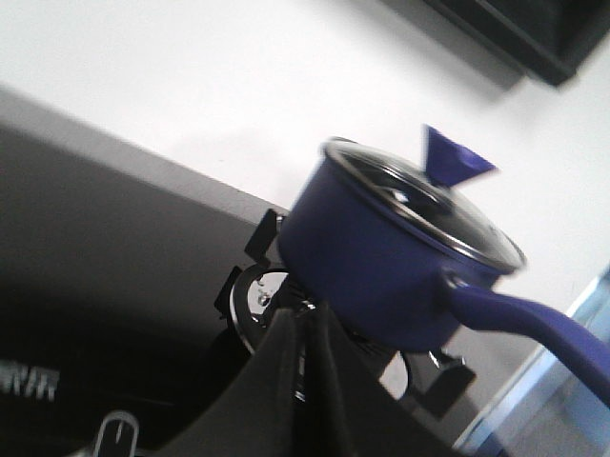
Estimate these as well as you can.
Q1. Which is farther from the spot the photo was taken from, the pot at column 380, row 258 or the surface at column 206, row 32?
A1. surface at column 206, row 32

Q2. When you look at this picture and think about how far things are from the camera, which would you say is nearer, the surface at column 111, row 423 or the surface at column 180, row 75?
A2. surface at column 111, row 423

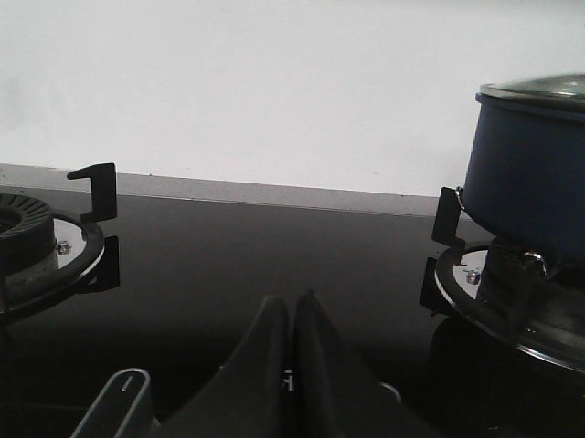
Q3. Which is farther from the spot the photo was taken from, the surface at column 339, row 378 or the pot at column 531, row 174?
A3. pot at column 531, row 174

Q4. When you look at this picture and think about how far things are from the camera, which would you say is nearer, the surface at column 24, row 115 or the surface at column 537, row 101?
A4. surface at column 537, row 101

